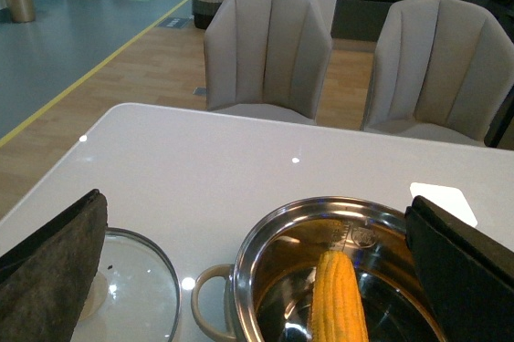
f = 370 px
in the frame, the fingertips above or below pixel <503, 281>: above
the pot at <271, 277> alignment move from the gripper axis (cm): right: 4.5, down: 26.0
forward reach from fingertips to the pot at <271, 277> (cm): 17.7
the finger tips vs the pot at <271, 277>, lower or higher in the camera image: higher
